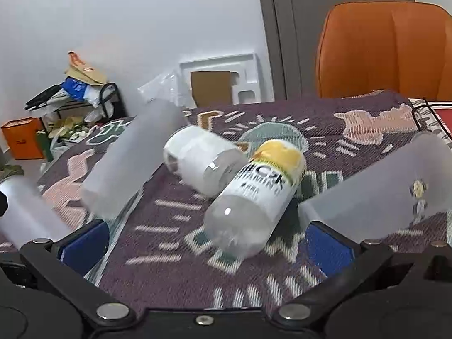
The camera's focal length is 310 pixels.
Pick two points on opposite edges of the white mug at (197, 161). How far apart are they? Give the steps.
Actual span ~ 7.1 cm
Edges: (181, 180), (220, 137)
Span in pixels = sqrt((220 - 181)**2 + (180 - 137)**2) = 58 px
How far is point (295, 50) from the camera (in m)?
1.595
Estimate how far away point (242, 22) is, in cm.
160.5
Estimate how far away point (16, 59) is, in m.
2.037
